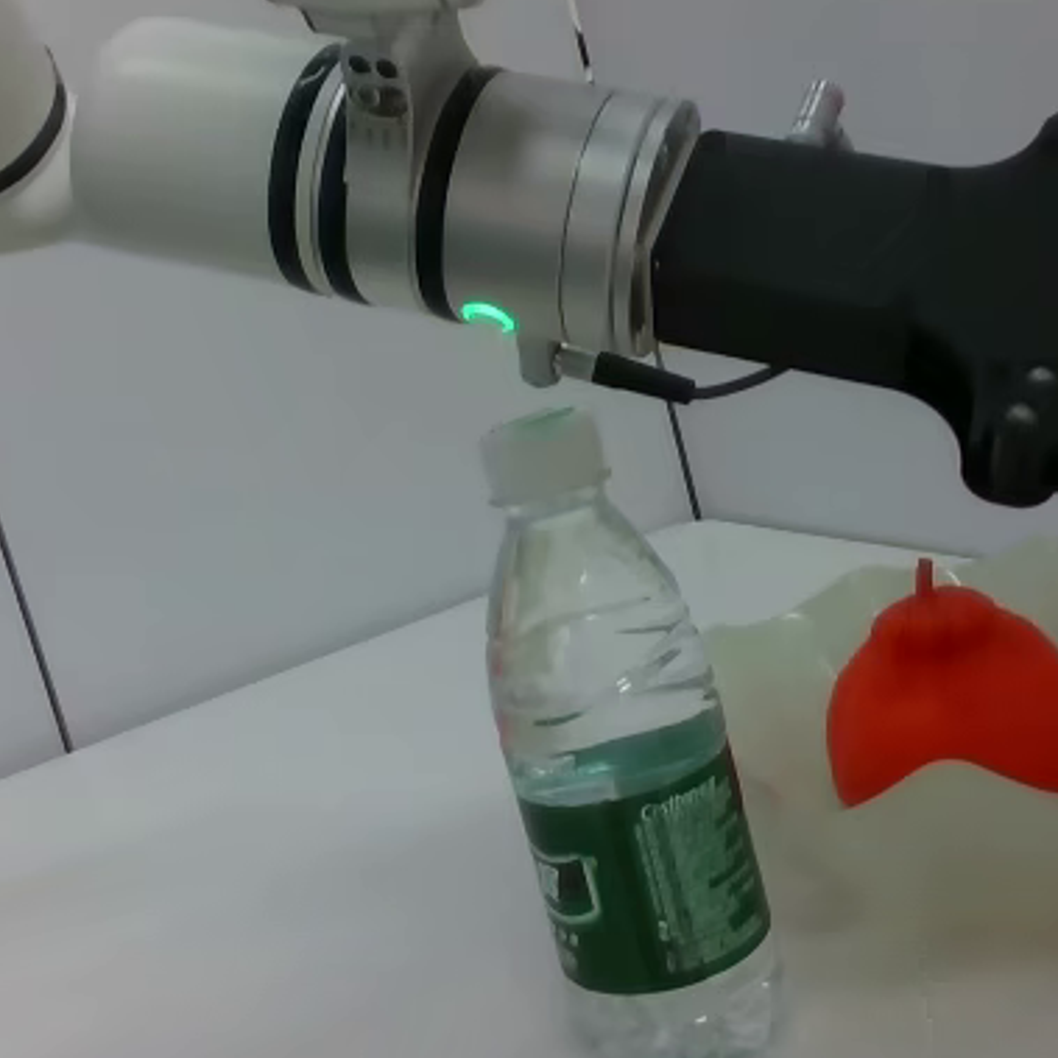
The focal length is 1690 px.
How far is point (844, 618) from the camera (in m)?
0.626
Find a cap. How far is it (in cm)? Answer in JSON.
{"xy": [542, 456], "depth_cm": 42.7}
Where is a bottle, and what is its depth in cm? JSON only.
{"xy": [604, 699], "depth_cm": 42.7}
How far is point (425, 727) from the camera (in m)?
0.791
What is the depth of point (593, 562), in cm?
43.3
